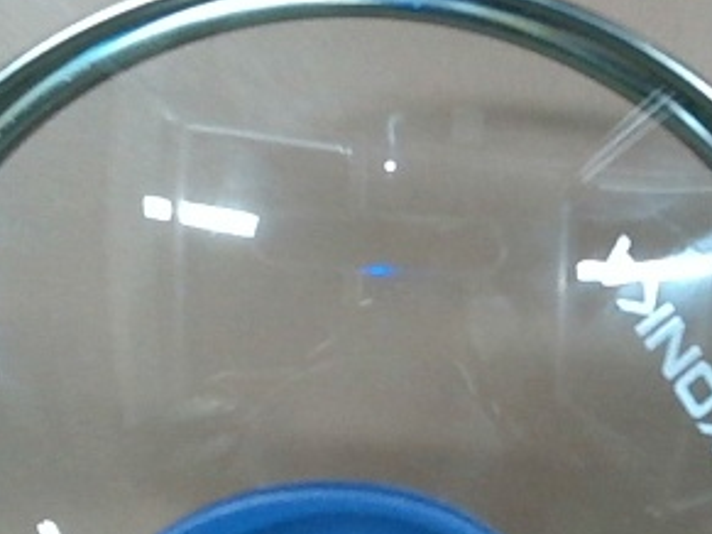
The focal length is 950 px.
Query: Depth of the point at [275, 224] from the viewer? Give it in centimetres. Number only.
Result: 25.5
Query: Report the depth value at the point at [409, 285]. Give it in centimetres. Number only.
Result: 25.5
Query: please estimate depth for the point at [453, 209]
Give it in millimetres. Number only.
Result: 251
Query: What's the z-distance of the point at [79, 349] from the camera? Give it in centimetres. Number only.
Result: 26.2
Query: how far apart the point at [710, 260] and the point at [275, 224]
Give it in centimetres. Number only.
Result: 11.7
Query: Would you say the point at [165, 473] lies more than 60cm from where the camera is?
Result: no
